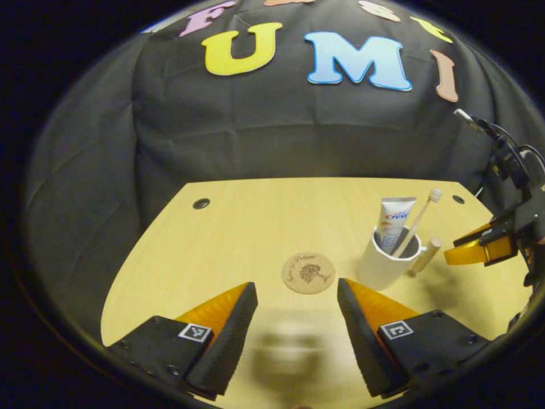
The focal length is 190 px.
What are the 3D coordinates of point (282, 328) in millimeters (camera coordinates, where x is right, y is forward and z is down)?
(9, 262, 261)

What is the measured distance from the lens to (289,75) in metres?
0.559

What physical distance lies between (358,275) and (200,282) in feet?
1.180

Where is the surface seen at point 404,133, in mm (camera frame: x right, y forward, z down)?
(570, 581, -365)

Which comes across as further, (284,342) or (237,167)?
(237,167)

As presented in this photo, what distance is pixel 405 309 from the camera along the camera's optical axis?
7.4cm

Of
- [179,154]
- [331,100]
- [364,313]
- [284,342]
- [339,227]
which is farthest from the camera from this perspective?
[179,154]

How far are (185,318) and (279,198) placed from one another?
1.841 ft

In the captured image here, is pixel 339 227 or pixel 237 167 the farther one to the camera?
pixel 237 167

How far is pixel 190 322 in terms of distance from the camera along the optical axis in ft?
0.263

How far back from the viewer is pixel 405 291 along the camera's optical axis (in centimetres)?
26.3

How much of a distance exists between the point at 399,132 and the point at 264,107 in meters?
0.603

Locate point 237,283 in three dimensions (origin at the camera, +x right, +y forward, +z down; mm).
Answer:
(-83, 358, 196)

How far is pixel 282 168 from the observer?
0.779 metres

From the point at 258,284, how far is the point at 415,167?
881 mm

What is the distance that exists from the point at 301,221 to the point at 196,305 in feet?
1.253

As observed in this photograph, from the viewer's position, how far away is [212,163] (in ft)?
2.638

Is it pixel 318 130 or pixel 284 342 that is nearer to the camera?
pixel 284 342

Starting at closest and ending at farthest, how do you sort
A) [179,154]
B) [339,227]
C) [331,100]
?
[339,227] < [331,100] < [179,154]

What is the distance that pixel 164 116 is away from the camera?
2.207 ft

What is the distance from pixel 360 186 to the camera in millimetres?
658

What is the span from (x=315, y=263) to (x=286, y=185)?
1.319 ft

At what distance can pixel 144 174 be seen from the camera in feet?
2.745
